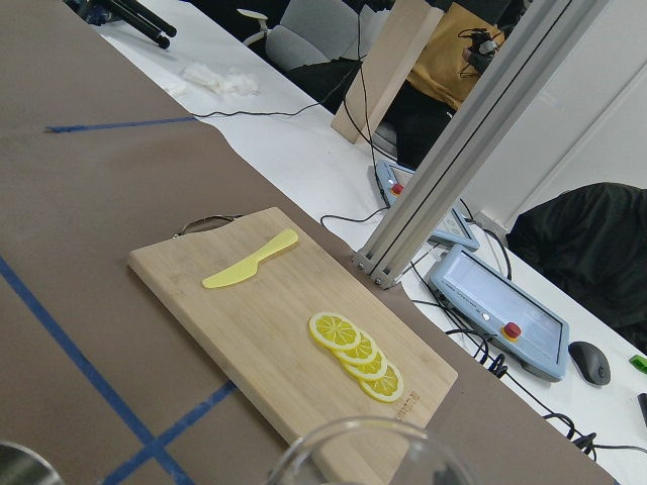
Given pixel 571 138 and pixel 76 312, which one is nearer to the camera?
pixel 76 312

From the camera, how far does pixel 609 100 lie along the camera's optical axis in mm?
2063

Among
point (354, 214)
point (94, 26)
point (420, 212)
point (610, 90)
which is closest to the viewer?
point (420, 212)

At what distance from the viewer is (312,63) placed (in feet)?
7.615

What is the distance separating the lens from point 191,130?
74.4 cm

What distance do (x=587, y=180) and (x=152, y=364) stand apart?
229.9 cm

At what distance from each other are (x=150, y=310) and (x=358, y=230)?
1.895 feet

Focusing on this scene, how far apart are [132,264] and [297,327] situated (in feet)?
0.598

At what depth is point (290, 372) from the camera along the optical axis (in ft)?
1.491

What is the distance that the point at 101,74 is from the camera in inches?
29.53

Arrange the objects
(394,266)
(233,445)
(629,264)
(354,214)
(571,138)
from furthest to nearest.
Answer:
1. (571,138)
2. (629,264)
3. (354,214)
4. (394,266)
5. (233,445)

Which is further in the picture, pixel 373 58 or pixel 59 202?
pixel 373 58

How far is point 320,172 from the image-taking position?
3.593ft

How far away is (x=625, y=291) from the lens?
1.371 meters

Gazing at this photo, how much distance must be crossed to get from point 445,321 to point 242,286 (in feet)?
1.573

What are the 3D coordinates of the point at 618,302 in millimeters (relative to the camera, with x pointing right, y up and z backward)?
(873, -184, -1387)

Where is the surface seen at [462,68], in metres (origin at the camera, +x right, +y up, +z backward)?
(0.443, 0.555, -1.501)

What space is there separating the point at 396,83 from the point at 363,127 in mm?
145

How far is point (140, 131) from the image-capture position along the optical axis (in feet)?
2.225

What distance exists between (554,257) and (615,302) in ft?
0.693

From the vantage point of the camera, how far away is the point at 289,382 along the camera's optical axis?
0.446 m

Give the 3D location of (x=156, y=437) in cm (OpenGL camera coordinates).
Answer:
(-13.3, -15.4, -36.7)

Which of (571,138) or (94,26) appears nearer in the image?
(94,26)
